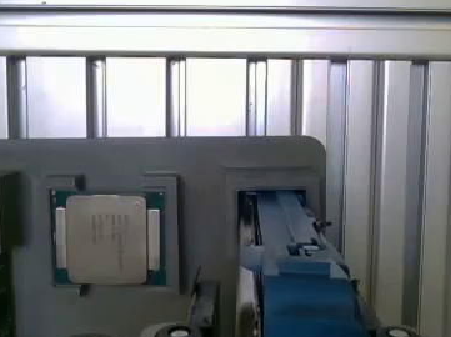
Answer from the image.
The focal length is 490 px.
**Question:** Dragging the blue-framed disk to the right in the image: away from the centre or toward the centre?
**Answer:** away from the centre

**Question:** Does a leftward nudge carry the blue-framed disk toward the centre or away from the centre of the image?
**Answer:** toward the centre

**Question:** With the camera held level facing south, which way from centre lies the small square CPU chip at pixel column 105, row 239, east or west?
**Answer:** east

